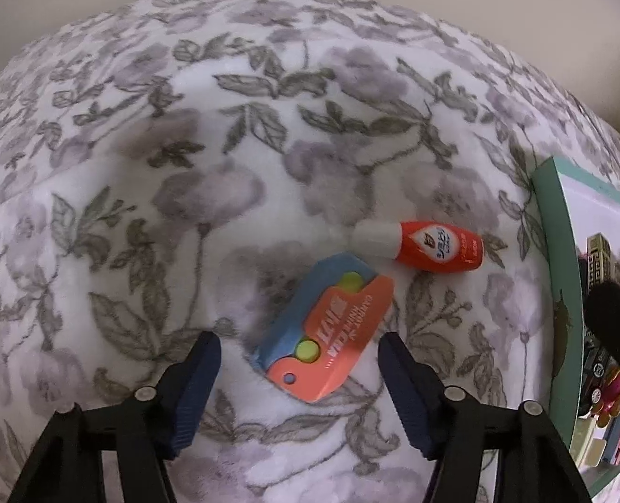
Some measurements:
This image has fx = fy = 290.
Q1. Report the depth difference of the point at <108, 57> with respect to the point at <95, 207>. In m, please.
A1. 0.053 m

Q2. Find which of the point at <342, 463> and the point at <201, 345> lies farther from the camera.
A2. the point at <342, 463>

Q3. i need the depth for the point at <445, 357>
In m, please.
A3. 0.143 m

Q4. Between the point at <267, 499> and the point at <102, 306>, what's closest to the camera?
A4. the point at <267, 499>

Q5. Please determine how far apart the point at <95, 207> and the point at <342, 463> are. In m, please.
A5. 0.216 m

